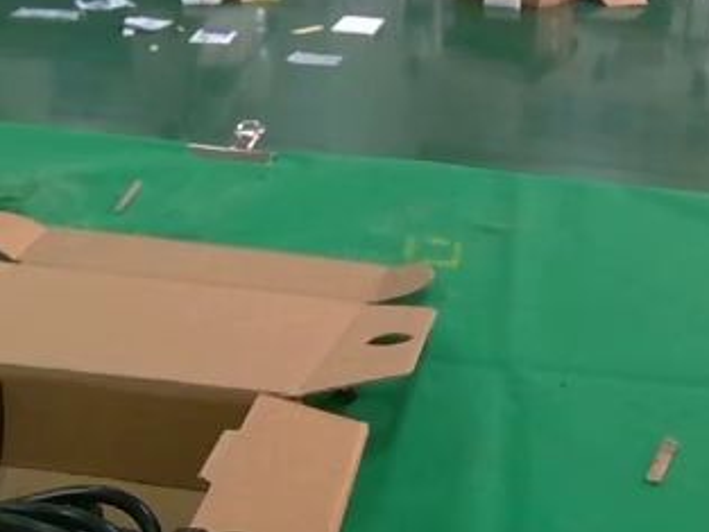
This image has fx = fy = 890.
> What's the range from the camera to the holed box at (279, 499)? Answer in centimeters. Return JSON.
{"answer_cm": 35.0}
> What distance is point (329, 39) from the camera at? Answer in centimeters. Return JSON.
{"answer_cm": 351.0}
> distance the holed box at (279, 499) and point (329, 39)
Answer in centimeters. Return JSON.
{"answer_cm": 331.2}
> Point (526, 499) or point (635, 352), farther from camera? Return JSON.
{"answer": "point (635, 352)"}
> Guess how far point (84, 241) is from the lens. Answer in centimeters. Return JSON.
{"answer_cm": 63.9}
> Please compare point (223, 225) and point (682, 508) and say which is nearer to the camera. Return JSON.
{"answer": "point (682, 508)"}
